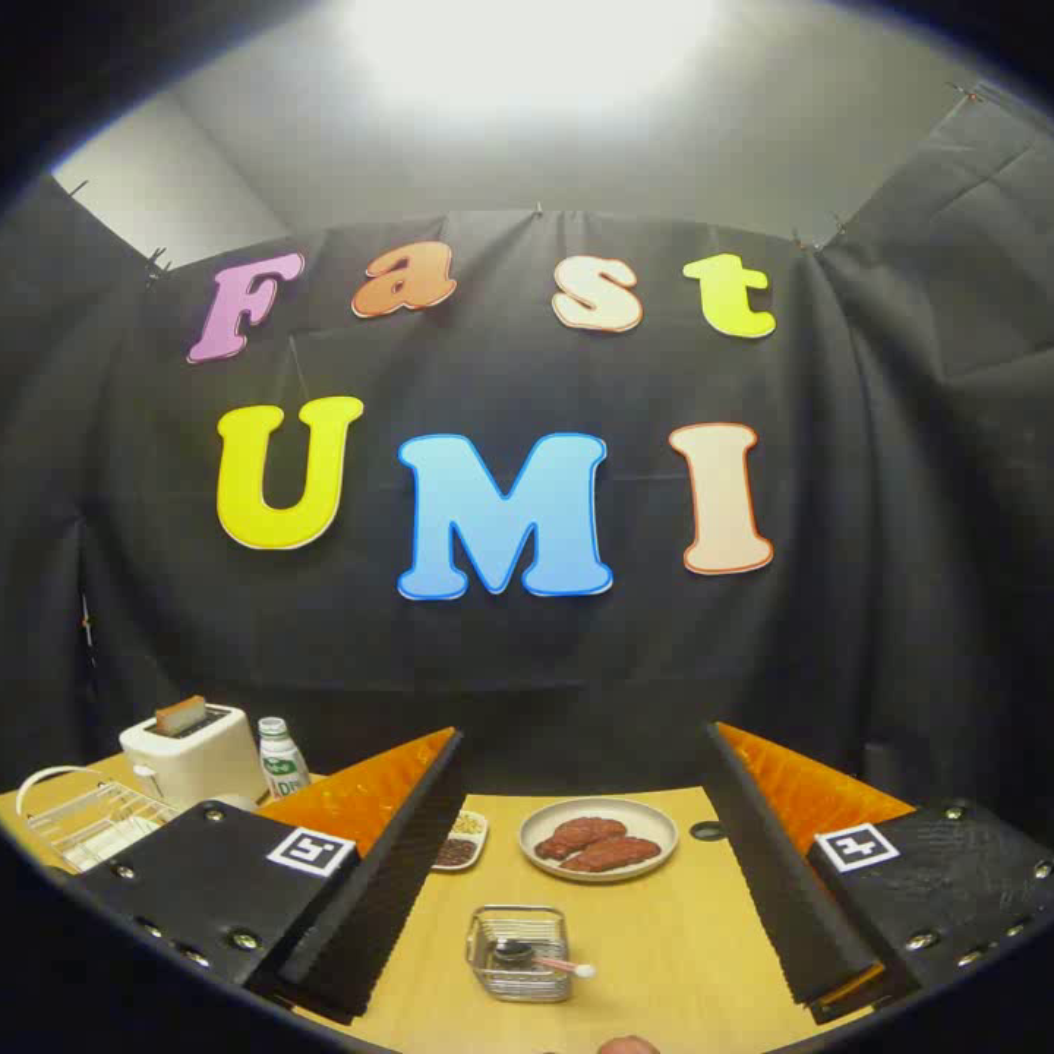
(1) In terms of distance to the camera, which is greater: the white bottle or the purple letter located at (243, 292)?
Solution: The purple letter.
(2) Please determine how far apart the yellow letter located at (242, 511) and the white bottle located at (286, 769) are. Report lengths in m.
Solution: 0.517 m.
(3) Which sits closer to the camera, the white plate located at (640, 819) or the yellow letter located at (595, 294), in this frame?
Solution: The white plate.
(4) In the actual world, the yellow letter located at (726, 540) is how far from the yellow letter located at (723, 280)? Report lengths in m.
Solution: 0.626 m.
